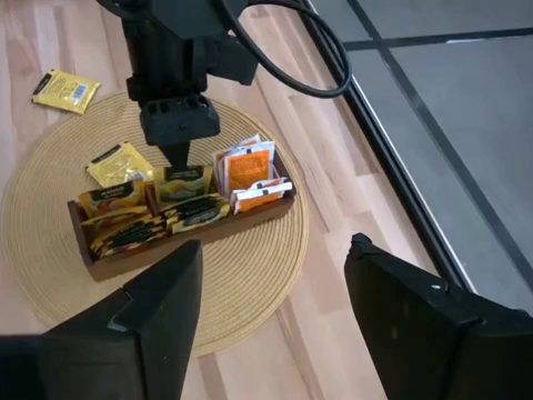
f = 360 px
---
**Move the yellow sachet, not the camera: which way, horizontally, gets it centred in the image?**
Right

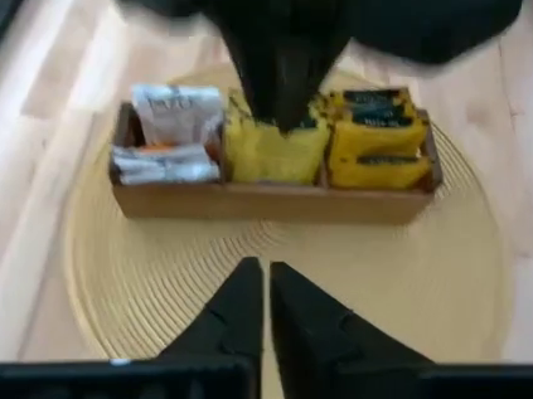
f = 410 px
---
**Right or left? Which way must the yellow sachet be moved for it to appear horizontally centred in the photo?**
Left

